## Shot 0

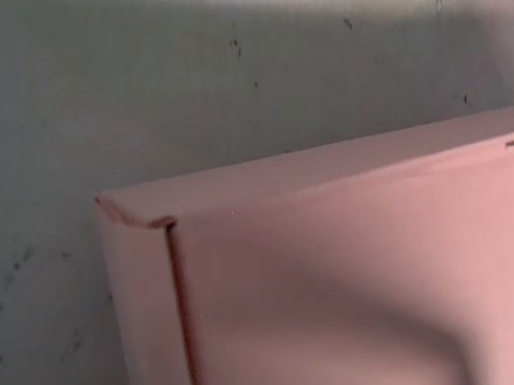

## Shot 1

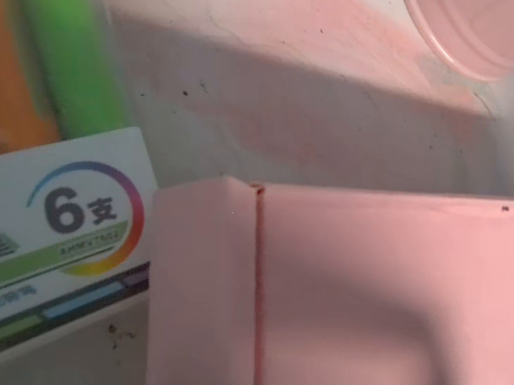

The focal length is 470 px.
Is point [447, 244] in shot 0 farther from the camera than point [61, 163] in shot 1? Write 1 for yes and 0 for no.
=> 0
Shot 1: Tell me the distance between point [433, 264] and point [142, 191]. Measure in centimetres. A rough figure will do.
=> 7
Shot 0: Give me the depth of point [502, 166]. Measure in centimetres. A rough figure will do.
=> 10
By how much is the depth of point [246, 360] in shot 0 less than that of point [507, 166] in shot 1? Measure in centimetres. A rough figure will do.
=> 14
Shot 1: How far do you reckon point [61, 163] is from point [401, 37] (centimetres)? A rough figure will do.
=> 15
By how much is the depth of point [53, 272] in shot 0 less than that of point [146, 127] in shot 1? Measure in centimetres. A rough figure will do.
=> 3
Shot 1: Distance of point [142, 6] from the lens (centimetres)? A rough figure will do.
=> 15
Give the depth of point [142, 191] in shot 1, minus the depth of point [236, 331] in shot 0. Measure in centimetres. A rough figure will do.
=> 5
